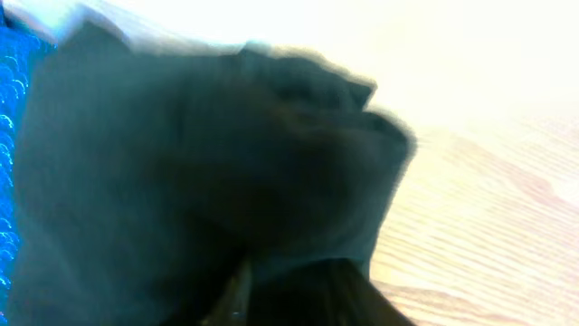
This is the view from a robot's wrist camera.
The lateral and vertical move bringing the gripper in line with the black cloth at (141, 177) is 6.5 cm left and 1.0 cm up.
